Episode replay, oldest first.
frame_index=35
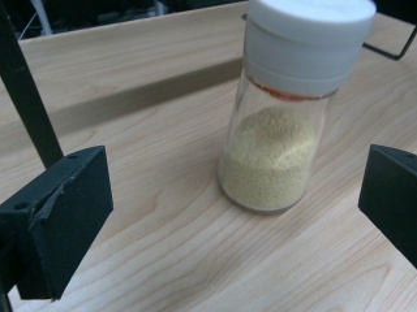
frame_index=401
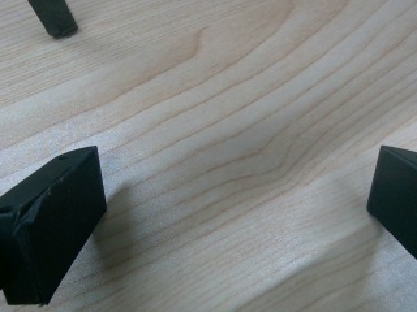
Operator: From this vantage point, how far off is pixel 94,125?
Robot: Looks like 0.125 meters.
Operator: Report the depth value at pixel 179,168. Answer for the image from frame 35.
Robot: 0.258 meters from the camera.
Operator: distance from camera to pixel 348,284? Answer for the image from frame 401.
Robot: Roughly 0.101 meters from the viewpoint.
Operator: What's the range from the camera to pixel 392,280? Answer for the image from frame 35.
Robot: Approximately 0.187 meters.
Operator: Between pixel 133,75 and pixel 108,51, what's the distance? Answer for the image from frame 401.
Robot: They're about 0.021 meters apart.
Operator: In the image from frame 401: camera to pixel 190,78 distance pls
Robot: Somewhere near 0.136 meters.
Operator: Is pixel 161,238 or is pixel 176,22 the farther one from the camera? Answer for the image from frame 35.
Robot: Pixel 176,22, by depth.
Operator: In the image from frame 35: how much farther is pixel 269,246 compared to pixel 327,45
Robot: Something like 0.072 meters.
